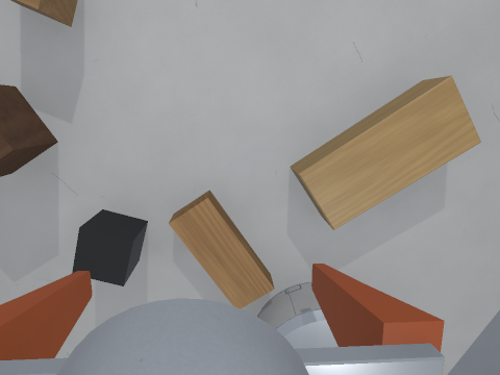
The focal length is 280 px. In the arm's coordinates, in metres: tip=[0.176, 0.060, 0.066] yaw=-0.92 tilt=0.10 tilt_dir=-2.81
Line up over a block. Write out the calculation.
Block: at (222, 250)
Going straight down, the gripper lands at: (207, 249)
Gap right in the picture ≈ 0.009 m
Gap up in the picture ≈ -0.002 m
Picture right, in the arm's axes = (cos(yaw), sin(yaw)) = (cos(-0.92), sin(-0.92)) = (0.606, -0.796)
Picture up, in the arm's axes = (-sin(yaw), cos(yaw)) = (0.796, 0.606)
Move = gap right · picture right + gap up · picture up = 0.009 · (0.606, -0.796) + (-0.002) · (0.796, 0.606) = (0.004, -0.008) m
Goal = tip + move = (0.176, 0.060) + (0.004, -0.008) = (0.180, 0.052) m
Distance to move = √(0.004² + (-0.008)²) = 0.009 m
Lined up before moving (within 0.02 m)? 0.009 < 0.02, so yes
